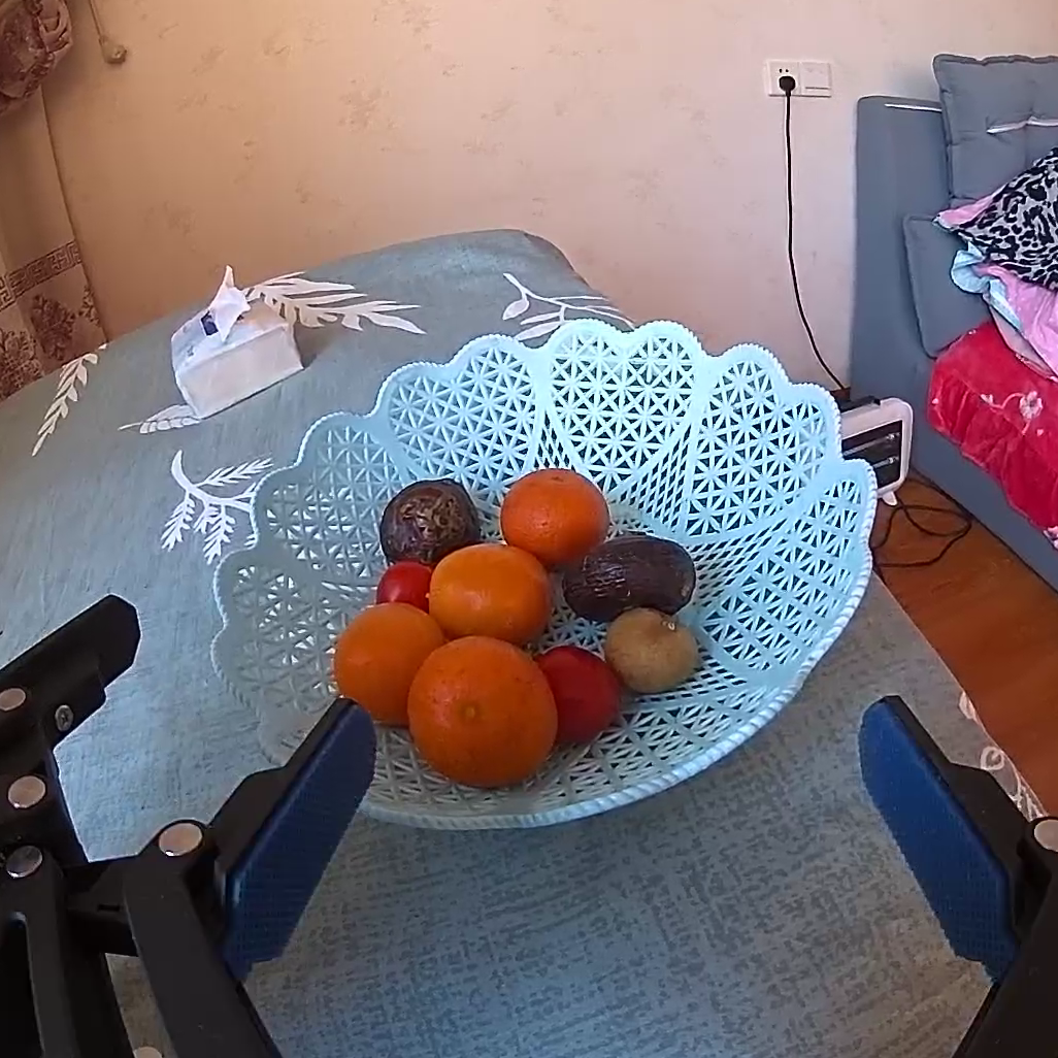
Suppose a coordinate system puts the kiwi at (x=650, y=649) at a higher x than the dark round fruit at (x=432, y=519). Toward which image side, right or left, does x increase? right
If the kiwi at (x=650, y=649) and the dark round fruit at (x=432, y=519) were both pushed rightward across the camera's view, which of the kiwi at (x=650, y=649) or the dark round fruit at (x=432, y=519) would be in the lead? the kiwi
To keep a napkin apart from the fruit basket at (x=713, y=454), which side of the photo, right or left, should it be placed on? left
